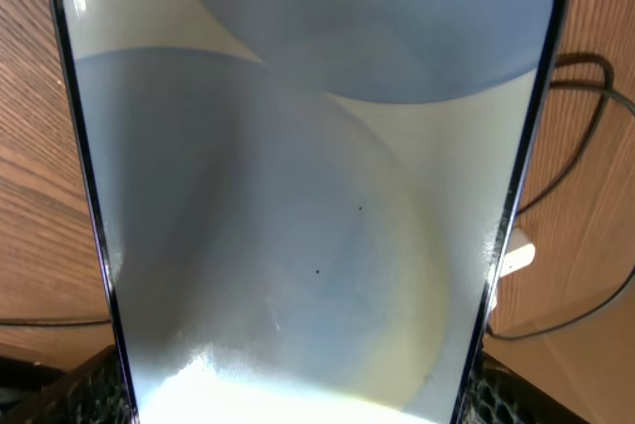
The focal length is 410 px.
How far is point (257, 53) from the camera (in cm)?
6.2
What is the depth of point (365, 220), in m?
0.072
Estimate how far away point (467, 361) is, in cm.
8.3
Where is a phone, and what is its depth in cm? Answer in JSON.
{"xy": [306, 129], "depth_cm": 6.7}
